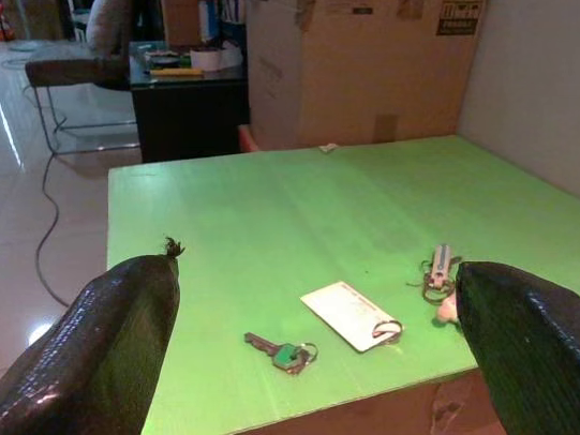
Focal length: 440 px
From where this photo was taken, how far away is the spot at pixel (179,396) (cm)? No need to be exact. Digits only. 30
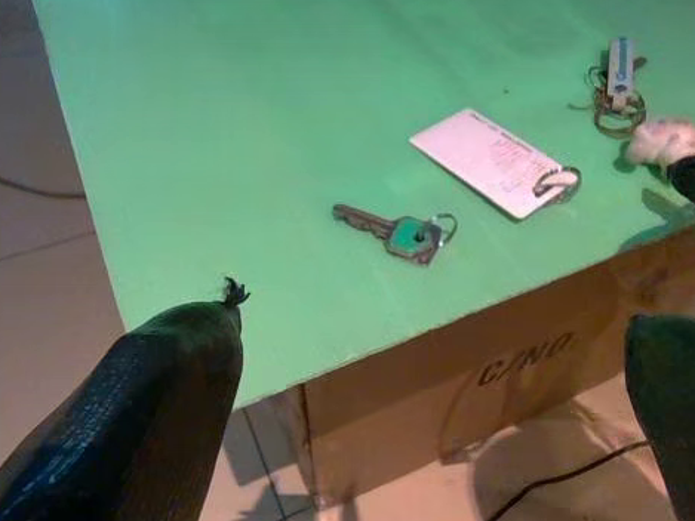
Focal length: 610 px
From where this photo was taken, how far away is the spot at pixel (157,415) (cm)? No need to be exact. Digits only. 7
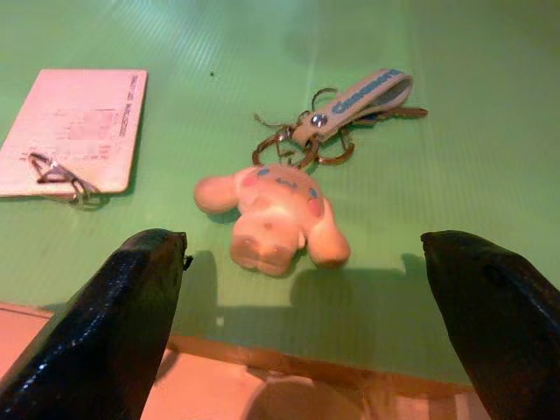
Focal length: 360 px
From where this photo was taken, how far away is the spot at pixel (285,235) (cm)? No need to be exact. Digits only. 11
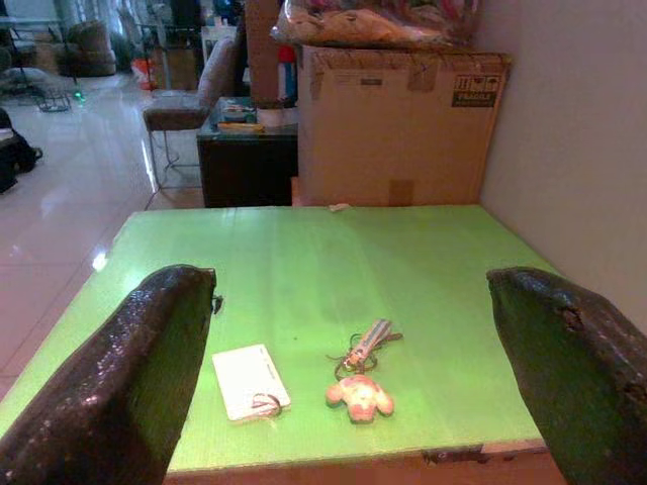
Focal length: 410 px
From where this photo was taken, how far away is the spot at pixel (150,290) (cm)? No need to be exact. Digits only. 8
